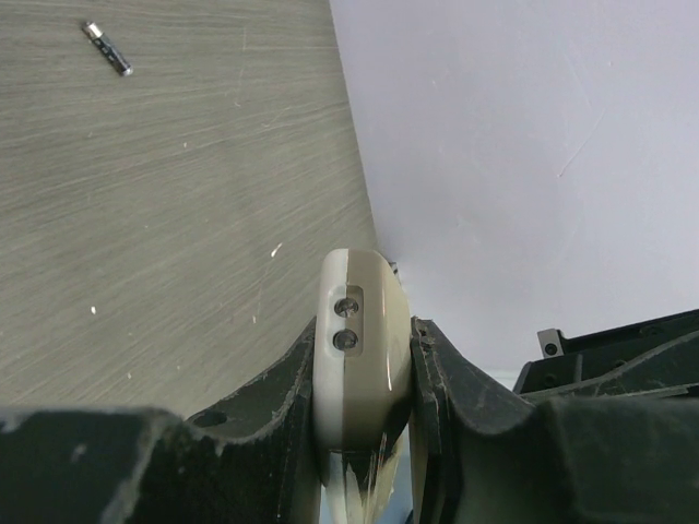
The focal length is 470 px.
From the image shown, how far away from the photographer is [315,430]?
94 mm

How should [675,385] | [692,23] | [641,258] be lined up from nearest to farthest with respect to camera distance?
[675,385], [692,23], [641,258]

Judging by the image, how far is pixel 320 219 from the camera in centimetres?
66.7

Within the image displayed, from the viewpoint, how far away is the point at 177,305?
17.20 inches

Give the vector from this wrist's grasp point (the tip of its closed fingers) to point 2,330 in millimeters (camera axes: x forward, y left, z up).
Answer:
(163, 226, -25)

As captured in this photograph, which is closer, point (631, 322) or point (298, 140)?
point (298, 140)

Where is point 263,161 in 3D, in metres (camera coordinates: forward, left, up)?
(0.558, 0.099, 0.118)

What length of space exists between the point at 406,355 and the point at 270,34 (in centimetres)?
56.8

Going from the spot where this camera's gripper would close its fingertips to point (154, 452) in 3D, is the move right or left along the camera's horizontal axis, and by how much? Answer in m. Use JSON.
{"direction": "left", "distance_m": 0.021}

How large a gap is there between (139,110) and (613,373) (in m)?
0.403

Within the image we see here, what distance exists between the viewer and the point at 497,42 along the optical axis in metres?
0.677

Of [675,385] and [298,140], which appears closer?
[675,385]

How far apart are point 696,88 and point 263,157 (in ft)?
1.903

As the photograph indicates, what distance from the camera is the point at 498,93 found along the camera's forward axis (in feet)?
2.304

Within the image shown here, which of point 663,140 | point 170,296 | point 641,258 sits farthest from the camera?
point 641,258

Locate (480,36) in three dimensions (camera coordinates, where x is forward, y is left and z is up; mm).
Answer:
(684, -194, 334)

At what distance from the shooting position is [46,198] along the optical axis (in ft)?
1.112

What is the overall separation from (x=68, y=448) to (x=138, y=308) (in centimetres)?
39.9

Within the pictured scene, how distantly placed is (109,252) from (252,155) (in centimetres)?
21.1

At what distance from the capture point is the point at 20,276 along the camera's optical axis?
0.322 meters

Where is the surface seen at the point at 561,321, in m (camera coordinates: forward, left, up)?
(0.799, -0.373, -0.104)

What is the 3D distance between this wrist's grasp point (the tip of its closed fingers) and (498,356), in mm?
795

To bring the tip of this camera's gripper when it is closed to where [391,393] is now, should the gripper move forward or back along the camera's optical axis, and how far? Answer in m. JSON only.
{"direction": "back", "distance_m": 0.054}

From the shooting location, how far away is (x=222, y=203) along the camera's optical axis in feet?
1.620

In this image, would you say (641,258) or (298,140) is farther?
(641,258)

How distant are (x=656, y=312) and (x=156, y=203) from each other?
0.747 m

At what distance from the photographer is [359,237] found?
77.3 cm
